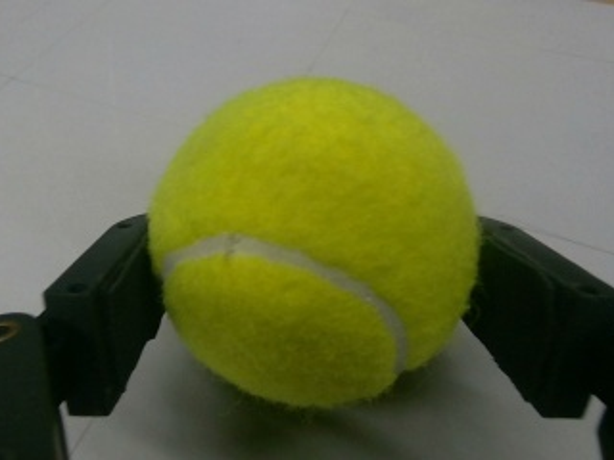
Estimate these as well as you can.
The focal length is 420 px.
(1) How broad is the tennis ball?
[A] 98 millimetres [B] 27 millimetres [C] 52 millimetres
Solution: C
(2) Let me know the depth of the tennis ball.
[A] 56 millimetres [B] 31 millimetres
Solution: A
